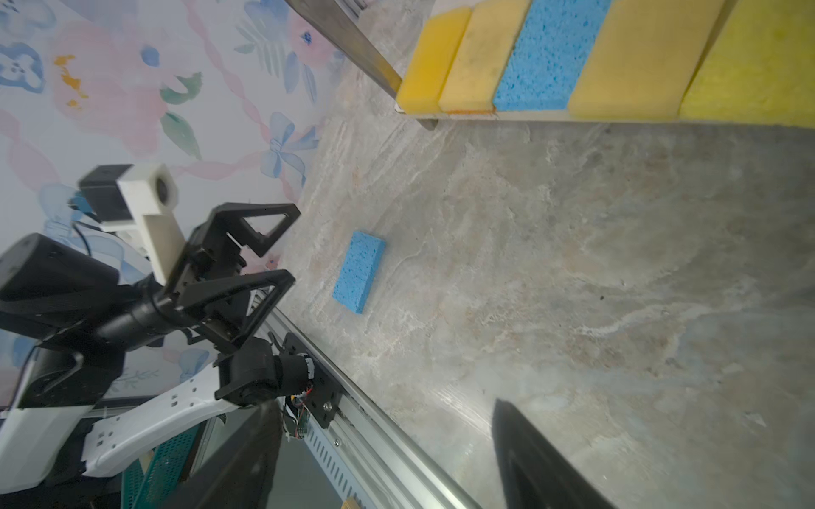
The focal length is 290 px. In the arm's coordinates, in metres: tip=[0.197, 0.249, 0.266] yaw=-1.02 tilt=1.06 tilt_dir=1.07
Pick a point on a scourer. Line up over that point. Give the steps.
Scourer: pixel (652, 37)
Where the gripper would land: (560, 390)
Gap right in the image ≈ 0.129 m
Gap up in the image ≈ 0.225 m
Image right, in the arm's axes = (cos(yaw), sin(yaw)) = (cos(-1.02), sin(-1.02)) = (0.523, -0.852)
Image up, in the arm's axes = (-sin(yaw), cos(yaw)) = (0.852, 0.523)
Move = gap right × image right + gap up × image up = 0.129 × (0.523, -0.852) + 0.225 × (0.852, 0.523) = (0.259, 0.008) m
New position = tip + move = (0.197, 0.249) + (0.259, 0.008) = (0.456, 0.257) m
Distance to move = √(0.259² + 0.008²) = 0.259 m
Lined up to begin with (within 0.02 m)? 0.259 ≥ 0.02, so no
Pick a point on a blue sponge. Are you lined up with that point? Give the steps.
Blue sponge: pixel (561, 25)
Where the gripper would land: (560, 390)
Gap right in the image ≈ 0.084 m
Gap up in the image ≈ 0.290 m
Image right, in the arm's axes = (cos(yaw), sin(yaw)) = (cos(-1.02), sin(-1.02)) = (0.523, -0.852)
Image up, in the arm's axes = (-sin(yaw), cos(yaw)) = (0.852, 0.523)
Move = gap right × image right + gap up × image up = 0.084 × (0.523, -0.852) + 0.290 × (0.852, 0.523) = (0.291, 0.080) m
New position = tip + move = (0.197, 0.249) + (0.291, 0.080) = (0.488, 0.329) m
Distance to move = √(0.291² + 0.080²) = 0.302 m
Lined up (within 0.02 m)? 0.302 ≥ 0.02, so no
